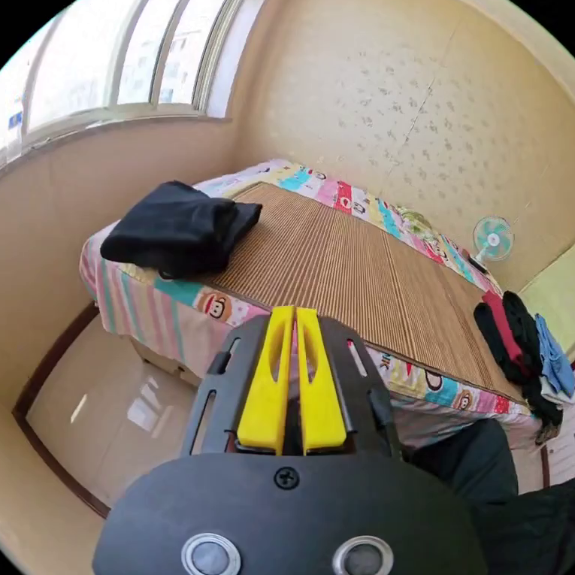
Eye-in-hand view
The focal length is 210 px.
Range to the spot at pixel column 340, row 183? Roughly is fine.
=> Estimated at 1457 mm.
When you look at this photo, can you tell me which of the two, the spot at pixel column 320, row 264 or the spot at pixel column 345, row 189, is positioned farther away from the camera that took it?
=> the spot at pixel column 345, row 189
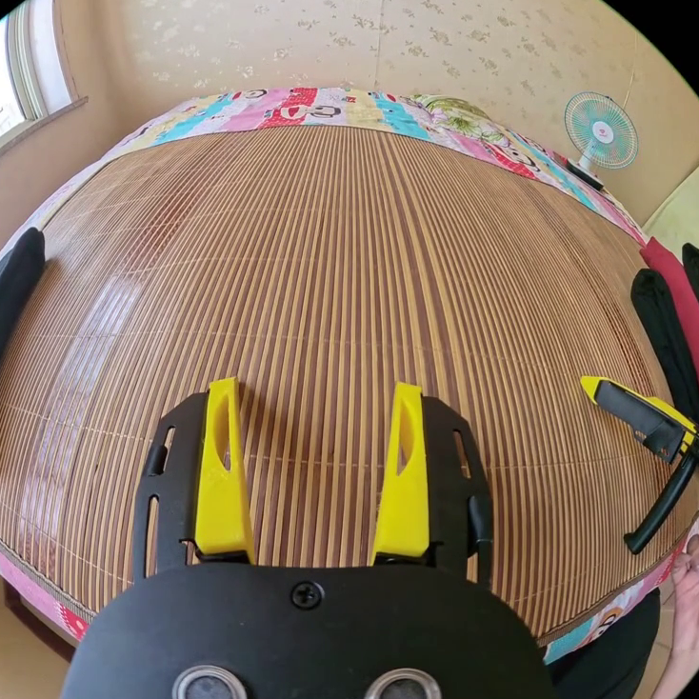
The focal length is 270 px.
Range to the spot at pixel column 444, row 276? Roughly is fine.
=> Estimated at 242 mm.
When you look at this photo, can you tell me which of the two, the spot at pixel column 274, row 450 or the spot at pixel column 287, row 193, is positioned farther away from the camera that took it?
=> the spot at pixel column 287, row 193
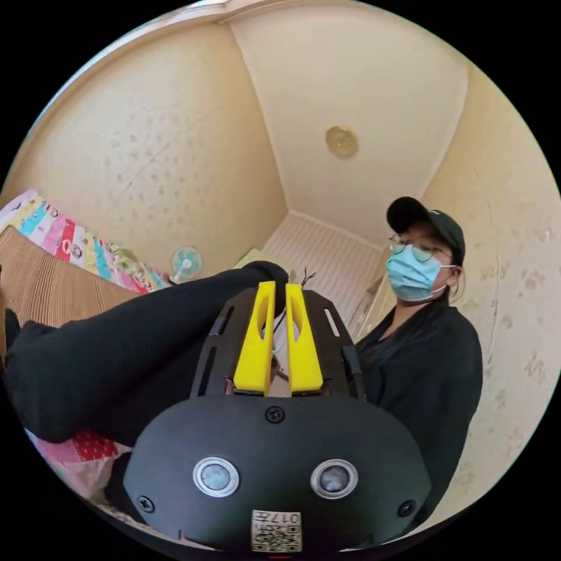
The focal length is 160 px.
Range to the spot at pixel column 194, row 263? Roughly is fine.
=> Estimated at 1575 mm.
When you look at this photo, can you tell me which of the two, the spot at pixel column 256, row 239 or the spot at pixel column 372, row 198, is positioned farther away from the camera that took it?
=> the spot at pixel column 256, row 239
